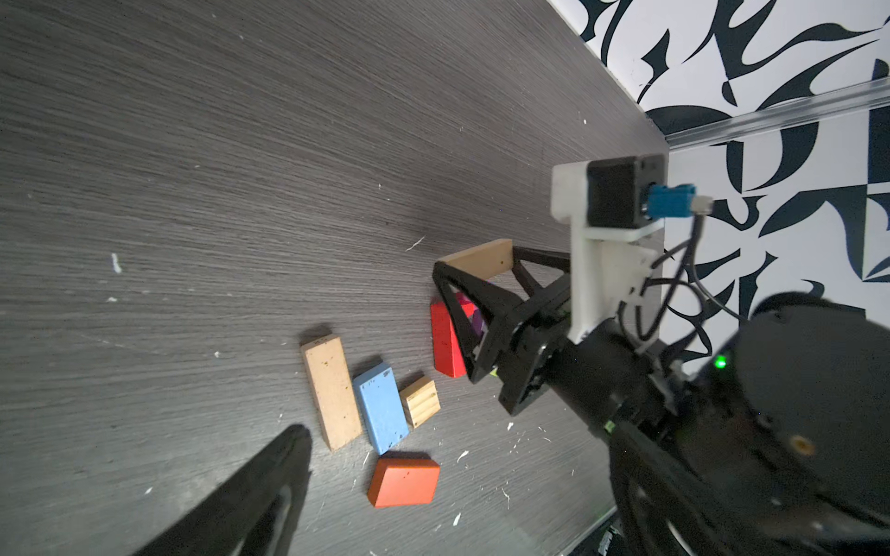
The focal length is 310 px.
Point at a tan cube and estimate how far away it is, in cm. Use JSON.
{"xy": [418, 396], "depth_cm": 27.3}
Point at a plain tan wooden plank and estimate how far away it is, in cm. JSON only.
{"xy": [322, 352], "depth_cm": 22.0}
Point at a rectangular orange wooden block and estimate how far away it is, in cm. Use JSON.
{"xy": [403, 483], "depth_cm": 26.3}
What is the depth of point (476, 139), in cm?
33.4
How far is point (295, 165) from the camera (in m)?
0.219
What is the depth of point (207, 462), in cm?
19.1
